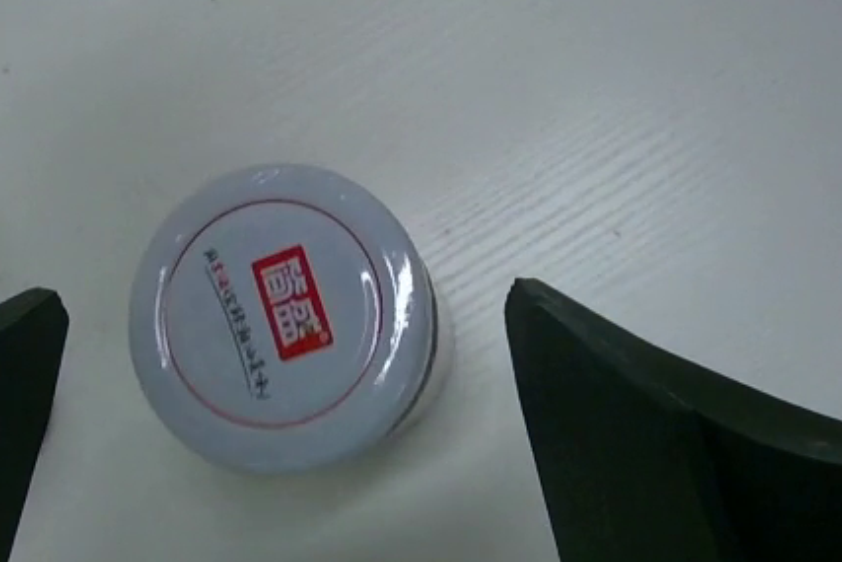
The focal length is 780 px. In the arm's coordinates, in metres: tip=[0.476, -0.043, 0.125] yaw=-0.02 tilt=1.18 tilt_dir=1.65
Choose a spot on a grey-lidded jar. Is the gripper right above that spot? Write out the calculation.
Grey-lidded jar: pixel (290, 334)
Where the gripper would land: (286, 304)
Offset right in the image ≈ 0.000 m
Offset up in the image ≈ -0.006 m
Image right, in the arm's axes = (cos(yaw), sin(yaw)) = (cos(-0.02), sin(-0.02)) = (1.000, -0.020)
Image up, in the arm's axes = (-sin(yaw), cos(yaw)) = (0.020, 1.000)
Move = offset right × image right + offset up × image up = 0.000 × (1.000, -0.020) + (-0.006) × (0.020, 1.000) = (0.000, -0.006) m
Target = tip + move = (0.476, -0.043) + (0.000, -0.006) = (0.476, -0.049) m
Length of the move = √(0.000² + (-0.006)²) = 0.006 m
Lined up (within 0.02 m)? 0.006 < 0.02, so yes
